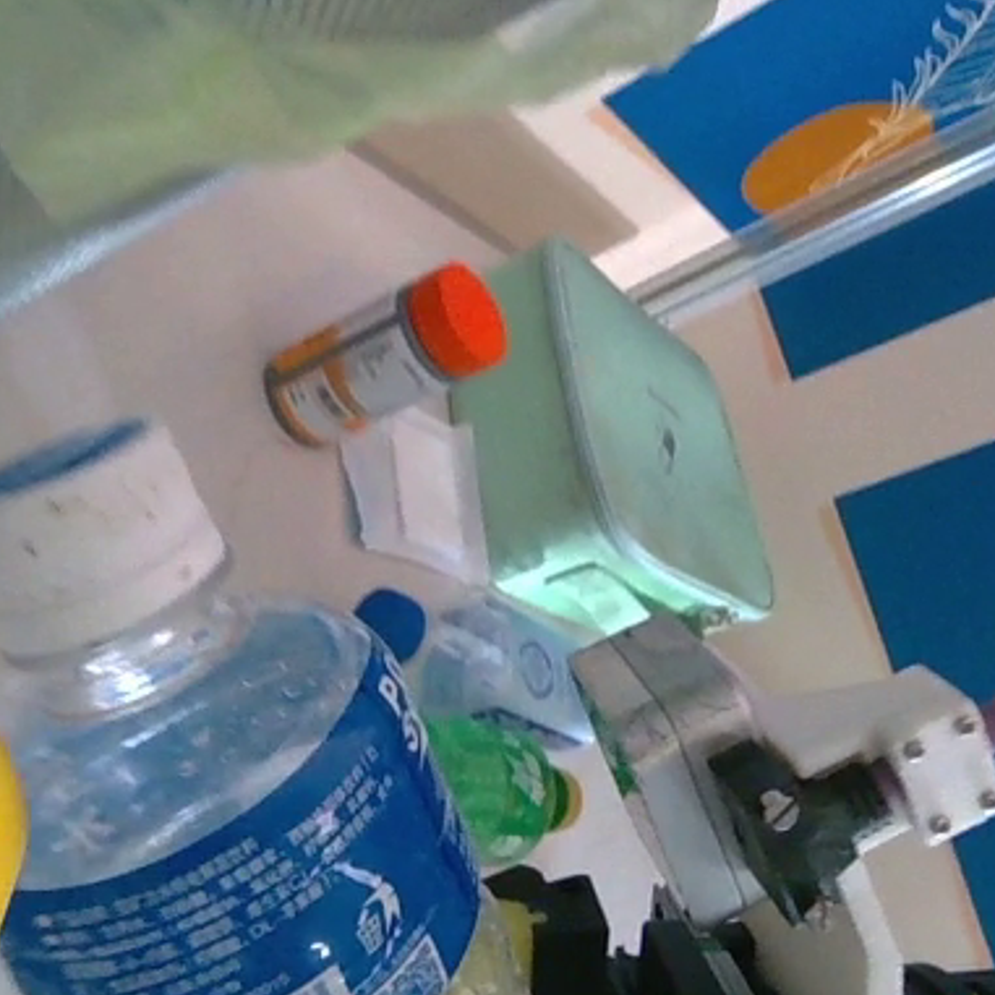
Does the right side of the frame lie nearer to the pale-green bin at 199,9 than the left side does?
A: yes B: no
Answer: B
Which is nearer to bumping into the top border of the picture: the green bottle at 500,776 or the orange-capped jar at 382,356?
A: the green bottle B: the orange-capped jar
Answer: B
